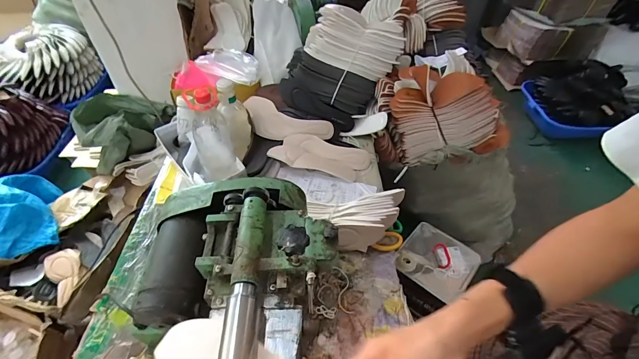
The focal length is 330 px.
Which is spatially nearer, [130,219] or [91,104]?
[130,219]

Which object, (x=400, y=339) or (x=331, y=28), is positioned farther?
(x=331, y=28)

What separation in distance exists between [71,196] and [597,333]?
1.598 m

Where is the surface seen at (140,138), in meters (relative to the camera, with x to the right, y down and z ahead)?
(-0.650, -0.148, 1.209)

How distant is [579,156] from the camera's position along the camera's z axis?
191.6 cm

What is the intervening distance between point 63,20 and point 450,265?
2.638 meters

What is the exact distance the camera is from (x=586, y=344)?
1.199ft

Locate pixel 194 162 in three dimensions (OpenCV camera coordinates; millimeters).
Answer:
(-306, -41, 816)

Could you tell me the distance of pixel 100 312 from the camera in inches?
25.34

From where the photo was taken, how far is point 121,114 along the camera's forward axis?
120.1 centimetres

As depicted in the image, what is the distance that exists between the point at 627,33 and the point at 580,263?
98.19 inches

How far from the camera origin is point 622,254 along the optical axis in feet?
1.046

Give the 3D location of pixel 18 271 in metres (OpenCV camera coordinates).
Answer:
(-0.960, 0.295, 1.063)

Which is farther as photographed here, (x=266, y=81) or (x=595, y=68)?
(x=595, y=68)

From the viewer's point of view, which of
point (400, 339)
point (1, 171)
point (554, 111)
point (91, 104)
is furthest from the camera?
point (554, 111)

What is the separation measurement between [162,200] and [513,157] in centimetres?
188.3

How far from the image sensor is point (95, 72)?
203.0cm

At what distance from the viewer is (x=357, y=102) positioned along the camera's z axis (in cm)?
98.5

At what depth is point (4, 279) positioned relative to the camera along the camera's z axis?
3.377ft

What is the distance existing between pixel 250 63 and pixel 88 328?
79.0 cm

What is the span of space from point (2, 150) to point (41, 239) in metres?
0.745

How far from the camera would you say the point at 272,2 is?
1.126m

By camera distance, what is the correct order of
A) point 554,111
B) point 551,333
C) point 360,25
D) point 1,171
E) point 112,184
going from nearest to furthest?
1. point 551,333
2. point 360,25
3. point 112,184
4. point 1,171
5. point 554,111
